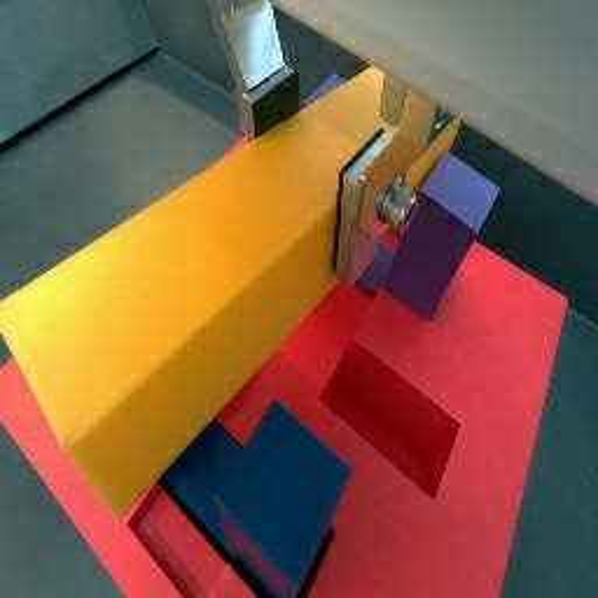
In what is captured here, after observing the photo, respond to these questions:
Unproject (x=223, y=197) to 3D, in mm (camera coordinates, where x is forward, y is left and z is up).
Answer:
(112, 21, 23)

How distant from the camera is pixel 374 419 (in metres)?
0.223

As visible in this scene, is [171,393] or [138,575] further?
[138,575]

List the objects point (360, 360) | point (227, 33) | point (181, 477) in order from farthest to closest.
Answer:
point (360, 360), point (181, 477), point (227, 33)

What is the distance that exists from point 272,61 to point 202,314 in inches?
3.03

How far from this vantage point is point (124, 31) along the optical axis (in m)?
0.413

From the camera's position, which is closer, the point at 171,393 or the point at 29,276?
the point at 171,393

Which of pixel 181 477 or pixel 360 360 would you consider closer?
pixel 181 477

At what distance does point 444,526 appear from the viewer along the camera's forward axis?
0.155 m

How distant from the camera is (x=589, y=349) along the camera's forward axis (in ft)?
0.879

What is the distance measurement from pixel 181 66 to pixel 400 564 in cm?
43.6

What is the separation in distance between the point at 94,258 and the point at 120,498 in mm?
48

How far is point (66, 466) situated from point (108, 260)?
0.346 feet

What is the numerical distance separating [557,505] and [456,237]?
0.484 feet

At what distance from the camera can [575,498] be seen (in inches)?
8.60

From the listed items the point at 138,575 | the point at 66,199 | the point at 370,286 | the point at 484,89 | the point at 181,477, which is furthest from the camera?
the point at 66,199

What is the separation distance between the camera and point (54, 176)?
0.330 m

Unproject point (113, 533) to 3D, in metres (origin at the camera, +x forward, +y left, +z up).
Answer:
(0.149, 0.074, -0.073)

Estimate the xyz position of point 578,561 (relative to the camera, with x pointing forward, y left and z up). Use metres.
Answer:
(0.203, -0.160, -0.110)

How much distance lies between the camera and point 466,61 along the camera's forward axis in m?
0.054

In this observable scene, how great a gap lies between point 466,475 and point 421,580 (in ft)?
0.138

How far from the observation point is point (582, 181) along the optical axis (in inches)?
1.98

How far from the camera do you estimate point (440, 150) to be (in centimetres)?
18.3
